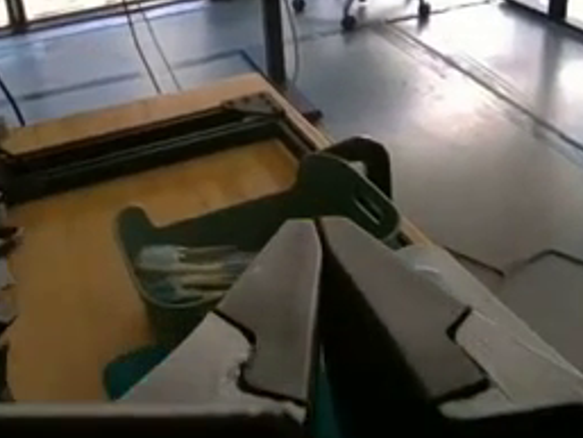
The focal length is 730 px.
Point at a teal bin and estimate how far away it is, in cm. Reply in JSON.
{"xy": [214, 241], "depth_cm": 63.2}
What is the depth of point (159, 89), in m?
3.052
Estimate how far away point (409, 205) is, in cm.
222.2
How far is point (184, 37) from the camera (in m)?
3.568
